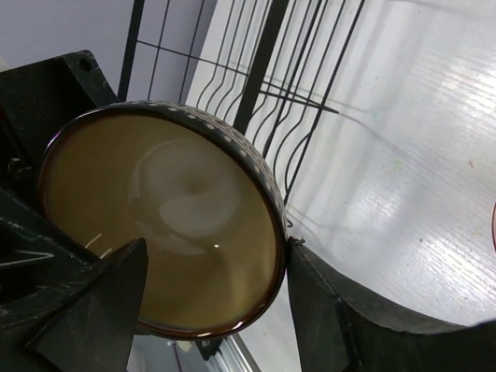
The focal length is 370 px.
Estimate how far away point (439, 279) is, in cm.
30.9
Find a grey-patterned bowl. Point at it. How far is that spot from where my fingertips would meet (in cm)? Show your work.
Where the fingertips would meet: pixel (215, 247), depth ≈ 14.9 cm
Grey-patterned bowl: pixel (162, 173), depth ≈ 16.3 cm
Ahead = object depth − fingertip depth = 16.3 − 14.9 = 1.4 cm
Right of the fingertips ≈ -2.4 cm
Down from the fingertips ≈ -3.1 cm
Distance = √(ahead² + right² + down²) = √(1.4² + (-2.4)² + (-3.1)²) = 4.2 cm
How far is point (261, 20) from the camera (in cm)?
51.3
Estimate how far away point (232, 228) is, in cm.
16.4
